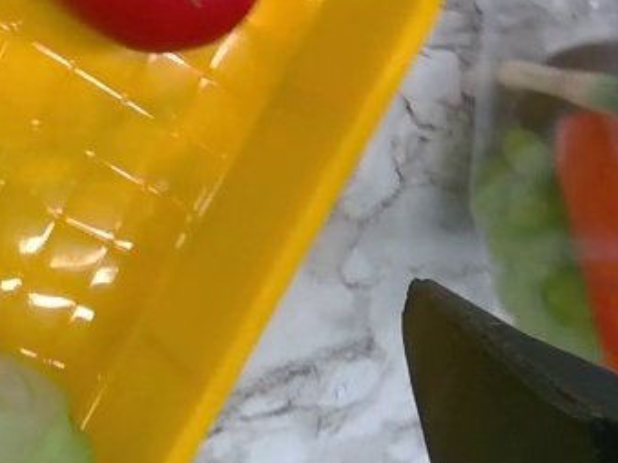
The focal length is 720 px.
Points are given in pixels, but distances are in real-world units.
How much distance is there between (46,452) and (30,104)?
4.99 inches

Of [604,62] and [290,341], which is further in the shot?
[290,341]

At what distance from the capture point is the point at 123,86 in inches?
10.96

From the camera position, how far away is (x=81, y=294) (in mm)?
289

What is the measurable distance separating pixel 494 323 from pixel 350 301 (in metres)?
0.26

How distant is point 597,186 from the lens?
28.8 centimetres

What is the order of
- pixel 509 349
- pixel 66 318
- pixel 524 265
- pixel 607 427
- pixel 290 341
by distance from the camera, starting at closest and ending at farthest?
pixel 607 427 → pixel 509 349 → pixel 66 318 → pixel 524 265 → pixel 290 341

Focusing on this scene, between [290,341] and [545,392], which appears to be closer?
[545,392]

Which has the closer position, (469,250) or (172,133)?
(172,133)

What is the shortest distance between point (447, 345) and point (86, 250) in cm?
20.0

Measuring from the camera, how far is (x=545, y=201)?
0.989 ft

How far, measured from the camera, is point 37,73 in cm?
25.7

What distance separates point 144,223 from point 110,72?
65 mm

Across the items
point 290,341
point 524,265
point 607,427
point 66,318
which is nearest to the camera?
point 607,427

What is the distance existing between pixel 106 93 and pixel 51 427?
12.8 centimetres

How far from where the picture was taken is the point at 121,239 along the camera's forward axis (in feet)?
0.96

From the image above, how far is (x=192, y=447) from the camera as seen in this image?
26.9 centimetres

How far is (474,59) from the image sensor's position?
38.9 cm

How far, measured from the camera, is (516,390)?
9.6cm

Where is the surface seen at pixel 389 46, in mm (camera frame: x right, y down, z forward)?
(30, -72, 279)

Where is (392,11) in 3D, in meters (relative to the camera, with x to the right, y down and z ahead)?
(0.033, -0.087, 0.286)

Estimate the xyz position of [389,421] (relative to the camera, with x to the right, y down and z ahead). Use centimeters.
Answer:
(4.5, 10.9, 42.2)

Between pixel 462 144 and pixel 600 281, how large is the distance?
0.14 m
